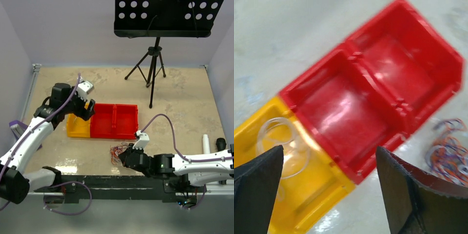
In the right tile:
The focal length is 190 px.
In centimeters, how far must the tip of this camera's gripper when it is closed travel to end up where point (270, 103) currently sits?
14.9

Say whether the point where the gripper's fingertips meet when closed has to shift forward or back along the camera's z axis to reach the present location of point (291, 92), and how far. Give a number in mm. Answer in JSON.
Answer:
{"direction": "forward", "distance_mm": 121}

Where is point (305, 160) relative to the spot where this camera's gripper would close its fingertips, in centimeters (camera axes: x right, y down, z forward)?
(-6.1, 4.9, 17.4)

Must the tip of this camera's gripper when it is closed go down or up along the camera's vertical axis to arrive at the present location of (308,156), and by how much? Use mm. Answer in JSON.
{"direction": "down", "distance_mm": 42}

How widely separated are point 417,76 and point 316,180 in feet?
0.859

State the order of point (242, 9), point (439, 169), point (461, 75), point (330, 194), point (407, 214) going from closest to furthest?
point (407, 214) < point (330, 194) < point (461, 75) < point (439, 169) < point (242, 9)

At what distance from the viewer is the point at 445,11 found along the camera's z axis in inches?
15.18

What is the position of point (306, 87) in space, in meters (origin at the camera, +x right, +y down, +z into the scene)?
(-0.070, -0.047, 0.292)

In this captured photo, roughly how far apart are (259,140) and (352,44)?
21.9 centimetres

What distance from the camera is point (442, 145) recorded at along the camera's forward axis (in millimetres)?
347

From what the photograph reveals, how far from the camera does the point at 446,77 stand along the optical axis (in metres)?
0.330

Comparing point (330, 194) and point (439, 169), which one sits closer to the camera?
point (330, 194)

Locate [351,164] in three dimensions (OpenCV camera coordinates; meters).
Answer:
(0.000, 0.082, 0.326)

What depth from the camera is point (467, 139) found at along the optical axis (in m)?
0.356

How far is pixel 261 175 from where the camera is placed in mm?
100

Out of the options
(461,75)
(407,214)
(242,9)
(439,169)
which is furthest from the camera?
(242,9)

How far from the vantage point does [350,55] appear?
10.75 inches

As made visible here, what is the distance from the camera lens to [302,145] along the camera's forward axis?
0.325 m

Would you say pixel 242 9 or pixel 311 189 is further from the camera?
pixel 242 9

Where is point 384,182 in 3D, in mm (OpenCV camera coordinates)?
(21, 42, 123)

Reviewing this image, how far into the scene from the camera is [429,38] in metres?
0.299

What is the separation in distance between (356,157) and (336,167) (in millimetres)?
84

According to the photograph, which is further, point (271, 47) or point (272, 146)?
point (271, 47)

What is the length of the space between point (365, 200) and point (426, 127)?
6.64 inches

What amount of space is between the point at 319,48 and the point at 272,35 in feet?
0.307

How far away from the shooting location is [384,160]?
0.124 metres

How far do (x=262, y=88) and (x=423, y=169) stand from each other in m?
0.322
